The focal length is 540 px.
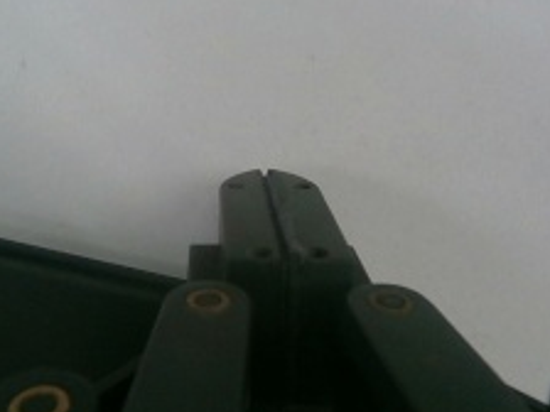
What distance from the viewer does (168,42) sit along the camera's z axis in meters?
0.117

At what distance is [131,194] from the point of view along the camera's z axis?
0.367 feet

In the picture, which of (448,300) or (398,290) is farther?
(448,300)

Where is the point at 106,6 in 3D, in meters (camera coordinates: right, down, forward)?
(-0.038, -0.045, 0.116)

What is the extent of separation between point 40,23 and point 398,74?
81 millimetres

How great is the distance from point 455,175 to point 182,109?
0.061m

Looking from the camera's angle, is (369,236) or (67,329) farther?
(369,236)

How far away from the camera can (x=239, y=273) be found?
2.99 inches

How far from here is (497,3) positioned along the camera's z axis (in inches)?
4.96

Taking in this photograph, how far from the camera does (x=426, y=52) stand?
0.123m

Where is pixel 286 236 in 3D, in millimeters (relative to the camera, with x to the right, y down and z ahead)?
(1, 5, 81)

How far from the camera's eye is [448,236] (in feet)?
0.388

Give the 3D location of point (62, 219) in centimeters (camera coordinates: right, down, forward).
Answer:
(-4.5, 0.3, 11.0)

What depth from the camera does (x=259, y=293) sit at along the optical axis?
7.6cm

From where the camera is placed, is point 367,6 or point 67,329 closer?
point 67,329

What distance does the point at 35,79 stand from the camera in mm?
113

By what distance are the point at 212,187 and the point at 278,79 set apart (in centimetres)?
2.8

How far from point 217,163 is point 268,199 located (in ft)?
0.093

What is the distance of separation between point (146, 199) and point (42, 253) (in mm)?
27

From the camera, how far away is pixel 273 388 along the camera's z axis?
3.08 inches
